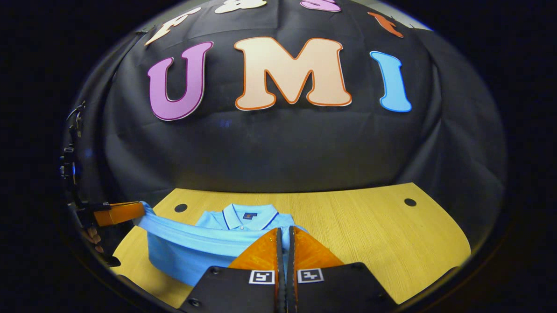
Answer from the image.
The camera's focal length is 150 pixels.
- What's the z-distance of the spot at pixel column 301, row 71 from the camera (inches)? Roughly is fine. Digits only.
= 15
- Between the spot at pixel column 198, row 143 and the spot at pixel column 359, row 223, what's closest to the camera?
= spot at pixel column 359, row 223
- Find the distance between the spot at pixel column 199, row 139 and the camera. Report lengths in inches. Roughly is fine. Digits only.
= 18
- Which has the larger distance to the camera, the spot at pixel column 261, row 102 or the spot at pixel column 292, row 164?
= spot at pixel column 292, row 164
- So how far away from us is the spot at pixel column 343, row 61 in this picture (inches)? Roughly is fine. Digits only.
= 15
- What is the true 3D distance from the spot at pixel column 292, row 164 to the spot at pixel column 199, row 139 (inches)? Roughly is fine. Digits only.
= 13
